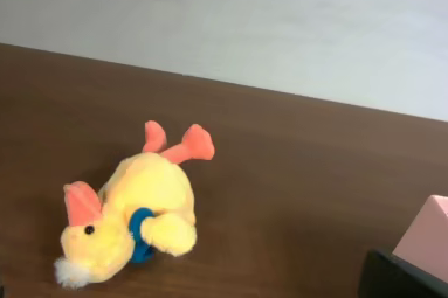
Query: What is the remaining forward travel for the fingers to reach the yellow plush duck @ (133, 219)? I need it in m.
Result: 0.14 metres
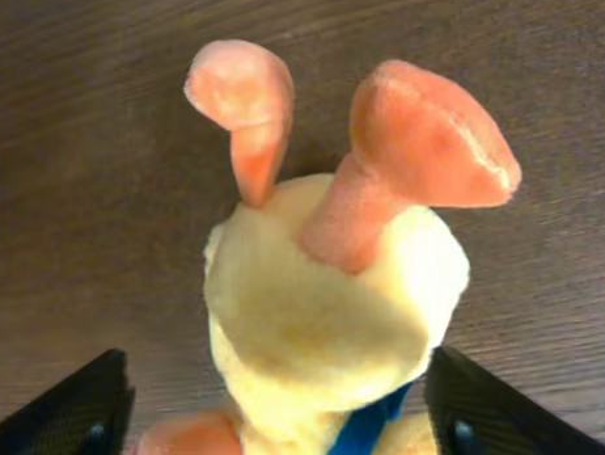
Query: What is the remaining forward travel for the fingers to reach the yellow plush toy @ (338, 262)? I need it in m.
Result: 0.01 metres
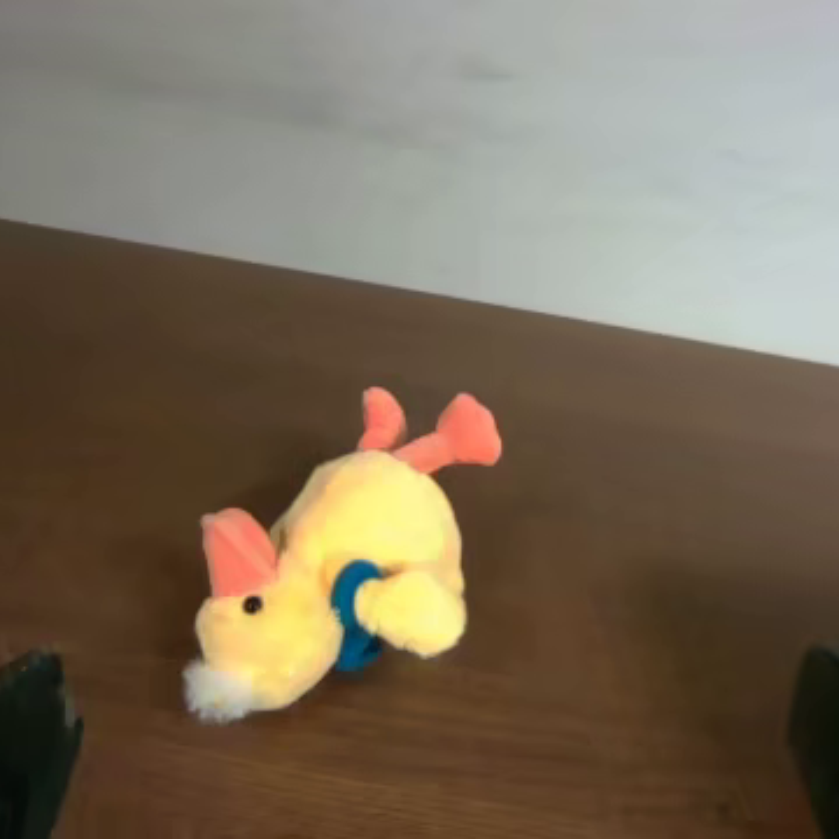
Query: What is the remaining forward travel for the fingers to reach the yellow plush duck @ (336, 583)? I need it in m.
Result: 0.15 metres
